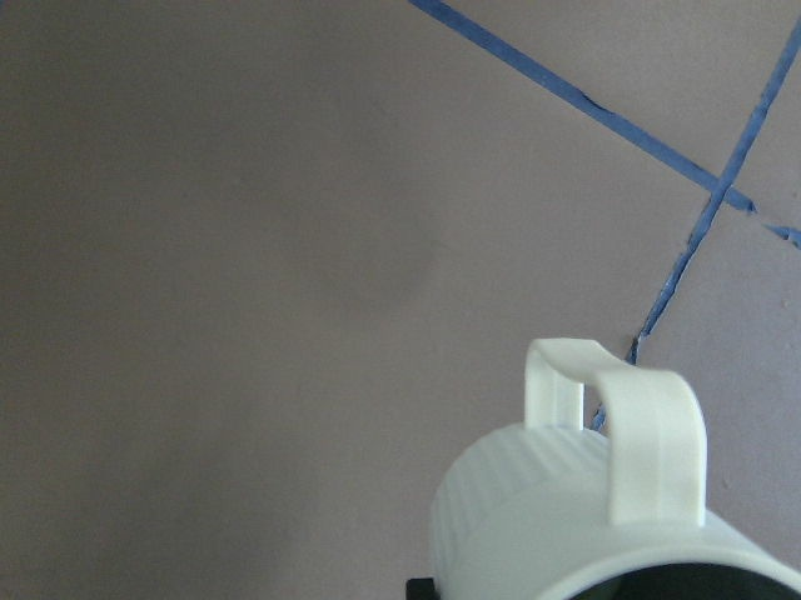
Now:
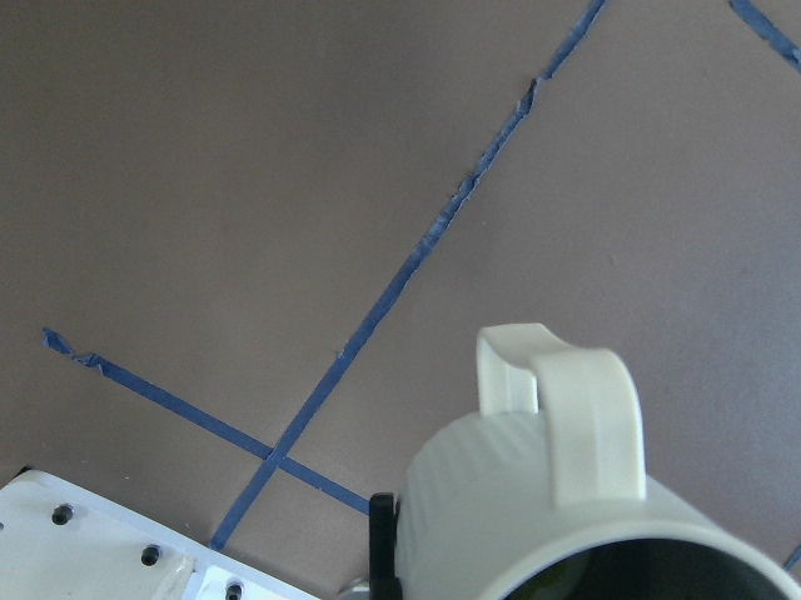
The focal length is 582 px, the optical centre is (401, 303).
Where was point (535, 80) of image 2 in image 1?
[636, 339]
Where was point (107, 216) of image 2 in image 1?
[251, 535]
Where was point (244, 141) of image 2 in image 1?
[378, 441]
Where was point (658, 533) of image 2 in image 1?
moved
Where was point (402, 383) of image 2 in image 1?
out of view
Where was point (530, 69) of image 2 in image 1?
[631, 330]
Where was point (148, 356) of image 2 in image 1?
out of view
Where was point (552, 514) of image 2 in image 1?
moved
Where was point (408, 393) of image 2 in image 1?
out of view
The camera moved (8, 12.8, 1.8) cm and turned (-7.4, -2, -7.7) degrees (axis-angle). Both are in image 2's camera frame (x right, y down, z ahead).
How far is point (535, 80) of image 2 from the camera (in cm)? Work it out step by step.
Match in image 1: (636, 339)
Lens distortion: small
Without the rotation = (636, 339) rotated by (7.4, 2, 7.7) degrees = (657, 297)
Disparity in y = 297 − 80 = 217 px
Pixels from centre = 297 − 303 = -6 px
Depth = (focal length × move down − pixels from centre × move ahead) / disparity = (582 × 12.8 − (-6) × 1.8) / 217 = (7449.6 − (-10.8)) / 217 = 7460.4 / 217 = 34.4 cm
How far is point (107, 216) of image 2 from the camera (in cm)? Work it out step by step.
Match in image 1: (251, 535)
Lens distortion: small
Without the rotation = (251, 535) rotated by (7.4, 2, 7.7) degrees = (255, 431)
Disparity in y = 431 − 216 = 215 px
Pixels from centre = 431 − 303 = 128 px
Depth = (focal length × move down − pixels from centre × move ahead) / disparity = (582 × 12.8 − 128 × 1.8) / 215 = (7449.6 − 230.4) / 215 = 7219.2 / 215 = 33.6 cm
